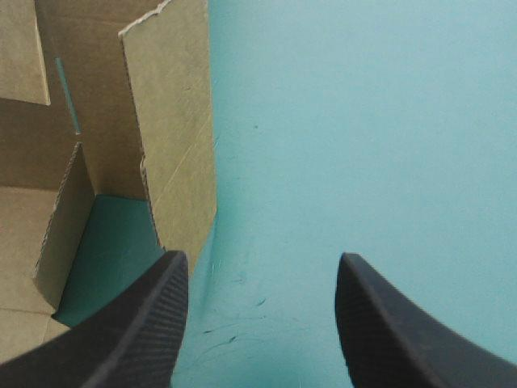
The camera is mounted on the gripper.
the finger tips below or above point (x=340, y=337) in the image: above
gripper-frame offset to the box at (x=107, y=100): left by 4 in, up by 1 in and forward by 6 in
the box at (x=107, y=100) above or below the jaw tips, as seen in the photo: above
